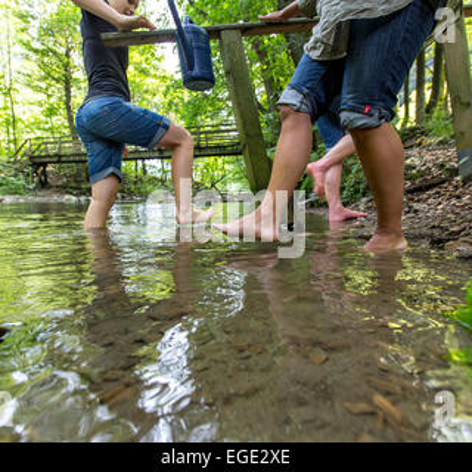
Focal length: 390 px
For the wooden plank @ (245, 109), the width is 0.1 metres.
